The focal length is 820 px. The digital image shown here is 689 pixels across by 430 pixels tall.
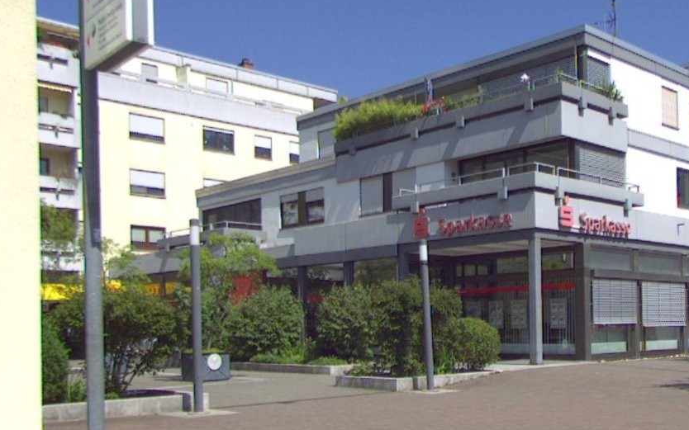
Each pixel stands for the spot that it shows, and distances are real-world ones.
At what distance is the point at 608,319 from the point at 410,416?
43.8ft

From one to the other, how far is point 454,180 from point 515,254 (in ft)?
10.6

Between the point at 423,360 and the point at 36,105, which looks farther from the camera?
the point at 423,360

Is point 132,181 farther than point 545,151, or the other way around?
point 132,181

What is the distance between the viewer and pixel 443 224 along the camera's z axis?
77.1 feet

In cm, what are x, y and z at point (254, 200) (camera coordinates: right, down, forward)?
(-372, -53, 3484)

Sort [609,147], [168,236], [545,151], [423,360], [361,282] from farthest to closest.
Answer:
[168,236] > [361,282] > [545,151] > [609,147] > [423,360]

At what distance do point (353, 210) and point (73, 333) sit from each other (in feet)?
55.4

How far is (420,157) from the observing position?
27.2 meters

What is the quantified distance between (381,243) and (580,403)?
13.2 m

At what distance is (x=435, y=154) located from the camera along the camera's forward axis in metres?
26.7

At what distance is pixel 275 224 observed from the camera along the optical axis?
33356mm

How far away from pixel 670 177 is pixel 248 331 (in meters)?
14.7

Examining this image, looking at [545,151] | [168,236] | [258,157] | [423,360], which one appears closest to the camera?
[423,360]

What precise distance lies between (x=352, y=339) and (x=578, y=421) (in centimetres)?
1381

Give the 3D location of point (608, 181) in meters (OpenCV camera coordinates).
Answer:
(8.00, -0.98, 24.60)

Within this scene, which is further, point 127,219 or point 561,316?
point 127,219

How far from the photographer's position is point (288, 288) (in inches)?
1087

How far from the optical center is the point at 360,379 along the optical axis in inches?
694

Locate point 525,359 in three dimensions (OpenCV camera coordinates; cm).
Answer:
(522, 397, 2294)

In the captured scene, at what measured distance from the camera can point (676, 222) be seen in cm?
2589

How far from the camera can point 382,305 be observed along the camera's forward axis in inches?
701

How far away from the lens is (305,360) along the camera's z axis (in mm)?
25509
